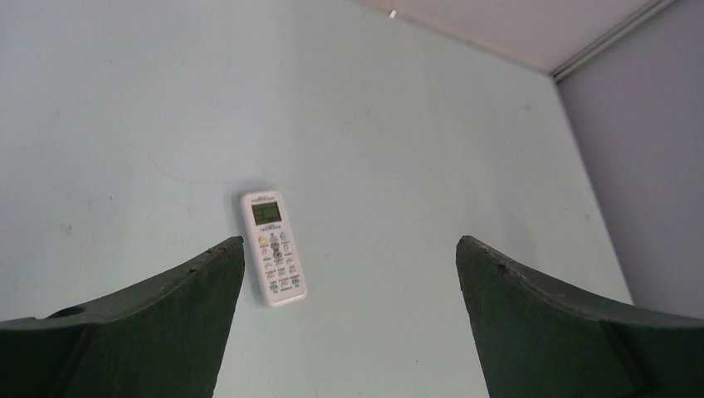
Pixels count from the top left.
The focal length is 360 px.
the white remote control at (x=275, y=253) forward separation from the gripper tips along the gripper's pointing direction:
0.137 m.
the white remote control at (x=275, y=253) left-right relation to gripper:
Left.
